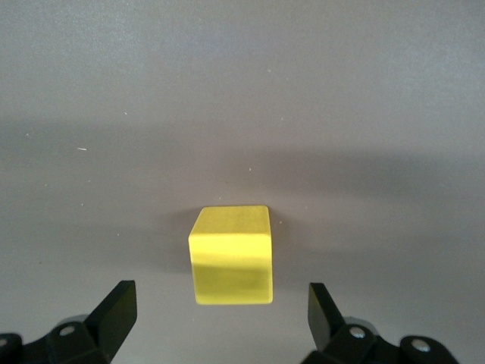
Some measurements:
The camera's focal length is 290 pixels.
Input: In the real world, how wide is the yellow block at [231, 253], in centimeters? Answer in JSON.
Output: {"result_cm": 4.9}
Input: From where this photo was taken, how far away is the yellow block at [231, 253], in centimeters? Answer in JSON.
Output: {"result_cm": 17.3}
